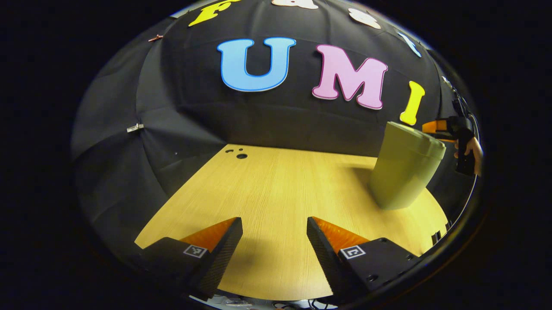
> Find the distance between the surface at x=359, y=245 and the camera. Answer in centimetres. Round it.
Roughly 7 centimetres.
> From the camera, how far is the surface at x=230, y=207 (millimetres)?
344 millimetres or so.
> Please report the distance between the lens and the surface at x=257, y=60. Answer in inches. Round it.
17 inches, roughly.
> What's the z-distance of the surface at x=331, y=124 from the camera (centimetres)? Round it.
Approximately 59 centimetres.
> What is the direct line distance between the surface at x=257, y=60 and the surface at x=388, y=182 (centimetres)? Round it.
roughly 70 centimetres
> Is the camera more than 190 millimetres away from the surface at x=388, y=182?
yes
